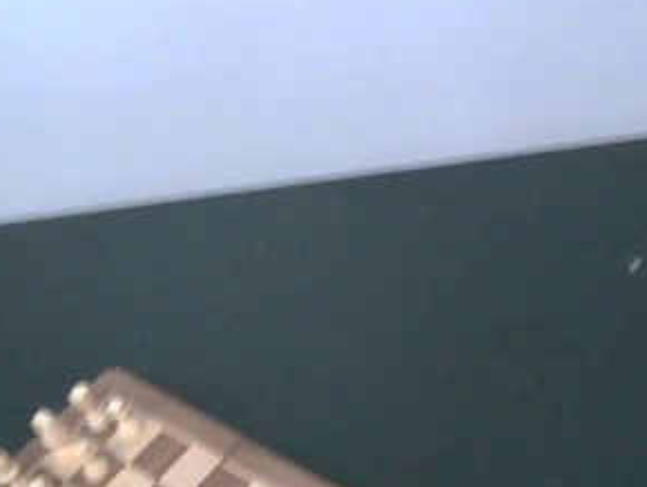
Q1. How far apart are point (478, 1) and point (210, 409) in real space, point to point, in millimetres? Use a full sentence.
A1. distance from point (478, 1) to point (210, 409) is roughly 366 mm

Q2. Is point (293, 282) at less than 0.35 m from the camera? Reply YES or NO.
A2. NO.

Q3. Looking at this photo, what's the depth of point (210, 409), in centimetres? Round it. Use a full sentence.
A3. Looking through the camera, point (210, 409) is about 59 cm away.

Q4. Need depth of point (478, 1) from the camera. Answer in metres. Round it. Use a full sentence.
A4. Point (478, 1) appears at a camera distance of 0.67 m.

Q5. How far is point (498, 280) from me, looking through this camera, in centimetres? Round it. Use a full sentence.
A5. In this image, the depth of point (498, 280) is roughly 60 cm.

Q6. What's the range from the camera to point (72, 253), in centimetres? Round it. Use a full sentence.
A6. Point (72, 253) has a depth from the camera of 81 cm.

